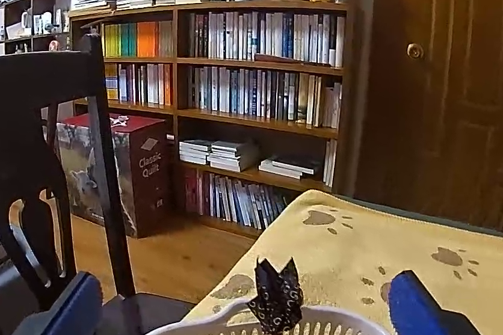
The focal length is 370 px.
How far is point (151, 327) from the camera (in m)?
0.667
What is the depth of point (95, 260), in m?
1.583
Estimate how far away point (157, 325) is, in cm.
67.4
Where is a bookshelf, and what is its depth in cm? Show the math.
Pixel: (180, 125)
Edges: (213, 2), (225, 180)
Span in pixels = sqrt((225 - 213)^2 + (180 - 2)^2) = 178 px
Real span ≈ 83.5 cm
Distance = focal length * real span / span in pixels = 370 * 83.5 / 178 = 173.6 cm
